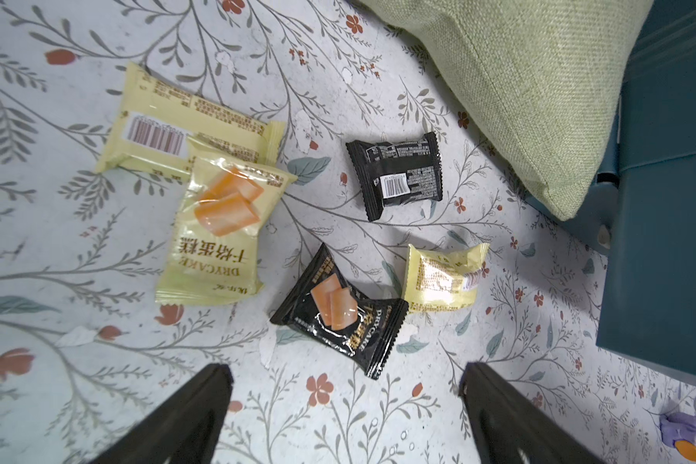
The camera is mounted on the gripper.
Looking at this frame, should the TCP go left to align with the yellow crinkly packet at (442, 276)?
no
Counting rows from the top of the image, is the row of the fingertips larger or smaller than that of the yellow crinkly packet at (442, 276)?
larger
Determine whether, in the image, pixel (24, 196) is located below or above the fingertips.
above
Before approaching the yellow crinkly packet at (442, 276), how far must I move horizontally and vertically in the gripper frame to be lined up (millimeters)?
63 to the right / 23 down
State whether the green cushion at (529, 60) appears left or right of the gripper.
right
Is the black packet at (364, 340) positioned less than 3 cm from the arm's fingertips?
no
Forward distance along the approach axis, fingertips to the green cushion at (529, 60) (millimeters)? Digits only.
115
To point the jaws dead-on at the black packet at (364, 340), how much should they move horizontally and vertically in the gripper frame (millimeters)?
7 to the right / 44 down
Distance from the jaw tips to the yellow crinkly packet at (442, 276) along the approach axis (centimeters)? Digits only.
8.8
